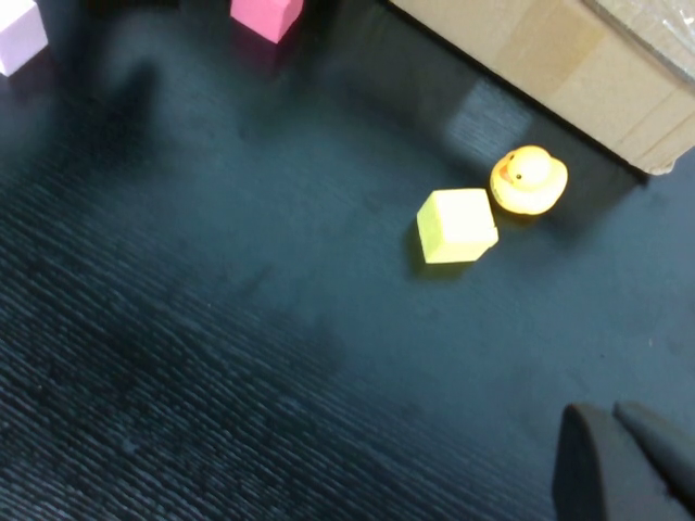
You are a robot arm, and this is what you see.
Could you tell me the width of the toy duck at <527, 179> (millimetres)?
My estimate is 47 mm.
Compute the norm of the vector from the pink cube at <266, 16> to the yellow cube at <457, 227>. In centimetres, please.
Approximately 19.9 cm.
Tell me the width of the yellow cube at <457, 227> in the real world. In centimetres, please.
About 5.0 cm.
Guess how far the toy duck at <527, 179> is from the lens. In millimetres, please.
Approximately 435 mm.
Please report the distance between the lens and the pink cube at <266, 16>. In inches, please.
I'd say 17.9 in.
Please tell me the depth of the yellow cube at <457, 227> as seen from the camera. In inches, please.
Around 15.9 in.
